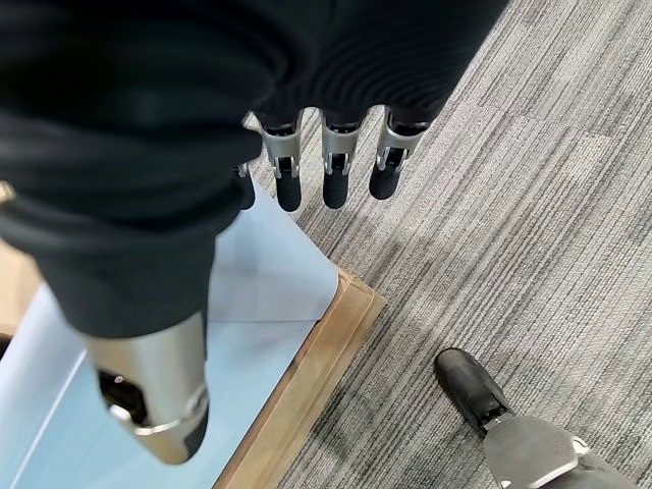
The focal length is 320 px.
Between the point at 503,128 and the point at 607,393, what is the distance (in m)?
0.44

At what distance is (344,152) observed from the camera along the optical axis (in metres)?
0.16

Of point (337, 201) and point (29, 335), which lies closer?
point (29, 335)

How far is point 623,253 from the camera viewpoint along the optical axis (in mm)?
468

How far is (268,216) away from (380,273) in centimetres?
40.4

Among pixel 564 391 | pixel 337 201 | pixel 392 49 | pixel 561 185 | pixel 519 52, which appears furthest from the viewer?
pixel 519 52

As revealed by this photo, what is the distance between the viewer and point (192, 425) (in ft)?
0.28

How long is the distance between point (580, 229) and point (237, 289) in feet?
1.78

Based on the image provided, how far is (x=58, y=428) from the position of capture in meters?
0.13

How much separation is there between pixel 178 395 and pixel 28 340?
0.07 metres

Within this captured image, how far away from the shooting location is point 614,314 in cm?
45.8

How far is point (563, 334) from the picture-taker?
1.551ft

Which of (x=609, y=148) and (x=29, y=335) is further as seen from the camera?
(x=609, y=148)

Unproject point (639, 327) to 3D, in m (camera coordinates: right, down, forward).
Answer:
(0.461, 0.094, 0.445)

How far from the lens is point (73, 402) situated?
0.13 m

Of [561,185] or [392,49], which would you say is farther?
[561,185]

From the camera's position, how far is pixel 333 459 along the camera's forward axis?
1.773ft

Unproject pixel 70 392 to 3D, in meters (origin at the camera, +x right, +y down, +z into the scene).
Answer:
(-0.092, 0.051, 0.124)

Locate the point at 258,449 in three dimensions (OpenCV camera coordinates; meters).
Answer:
(-0.065, 0.237, 0.404)

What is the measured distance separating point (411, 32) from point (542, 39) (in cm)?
74.8

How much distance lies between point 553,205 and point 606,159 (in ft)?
0.35

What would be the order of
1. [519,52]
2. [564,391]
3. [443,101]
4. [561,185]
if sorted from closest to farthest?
[443,101] → [564,391] → [561,185] → [519,52]

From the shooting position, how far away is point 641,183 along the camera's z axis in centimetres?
47.8
